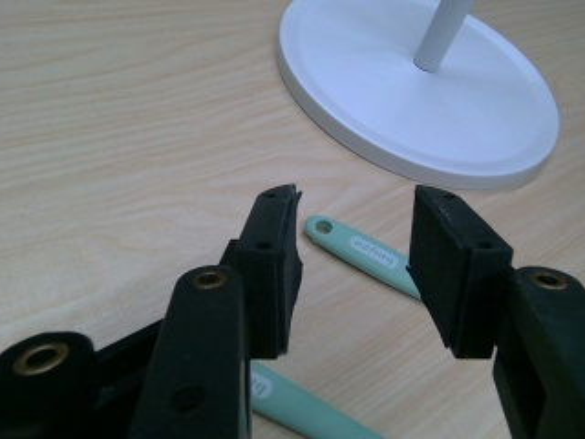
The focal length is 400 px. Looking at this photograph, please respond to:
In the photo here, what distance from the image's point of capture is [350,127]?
22.0cm

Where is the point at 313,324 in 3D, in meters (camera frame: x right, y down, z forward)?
(0.009, 0.044, 0.166)

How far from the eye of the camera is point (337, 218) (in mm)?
199

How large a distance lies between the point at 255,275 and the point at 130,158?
0.467 feet

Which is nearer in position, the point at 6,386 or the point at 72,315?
the point at 6,386

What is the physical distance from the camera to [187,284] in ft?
0.243

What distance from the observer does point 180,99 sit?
22.4cm

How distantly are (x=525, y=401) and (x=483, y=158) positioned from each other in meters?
0.194

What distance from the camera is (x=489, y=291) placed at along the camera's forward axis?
77mm

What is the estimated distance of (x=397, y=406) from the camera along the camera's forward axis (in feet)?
0.501

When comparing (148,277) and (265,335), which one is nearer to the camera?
(265,335)

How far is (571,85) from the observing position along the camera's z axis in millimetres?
326

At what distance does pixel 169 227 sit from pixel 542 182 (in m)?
0.229

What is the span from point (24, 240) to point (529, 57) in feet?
1.291

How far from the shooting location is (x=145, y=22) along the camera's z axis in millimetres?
256

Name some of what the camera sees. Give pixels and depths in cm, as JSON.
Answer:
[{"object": "table", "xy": [79, 117], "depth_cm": 20.5}, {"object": "brush", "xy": [308, 408], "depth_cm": 14.1}, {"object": "teal spatula", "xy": [362, 255], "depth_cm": 17.9}]

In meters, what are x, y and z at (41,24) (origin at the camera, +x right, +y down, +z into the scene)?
(-0.143, -0.111, 0.237)

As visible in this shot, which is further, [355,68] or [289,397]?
[355,68]
